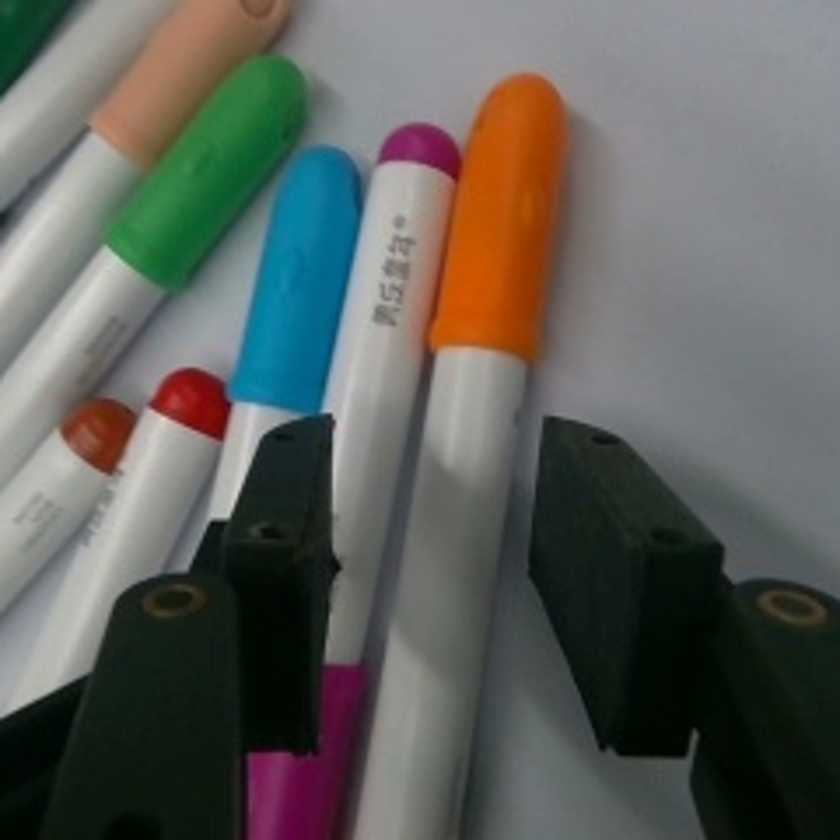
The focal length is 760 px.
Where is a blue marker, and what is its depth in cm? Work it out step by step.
Position in the image: (292, 299)
Opposite edges: (247, 328), (333, 345)
Apparent size = √((333 − 247)² + (345 − 328)²) = 88 px
Actual size ≈ 1.5 cm
Distance from the camera = focal length × actual size ÷ apparent size = 760 × 1.5 ÷ 88 = 13.0 cm
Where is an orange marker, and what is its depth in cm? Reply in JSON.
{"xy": [495, 246], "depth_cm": 12.0}
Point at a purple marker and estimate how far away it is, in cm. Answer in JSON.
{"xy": [390, 316], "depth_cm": 12.5}
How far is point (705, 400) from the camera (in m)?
0.117
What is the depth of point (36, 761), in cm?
6.3
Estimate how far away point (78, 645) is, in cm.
13.3
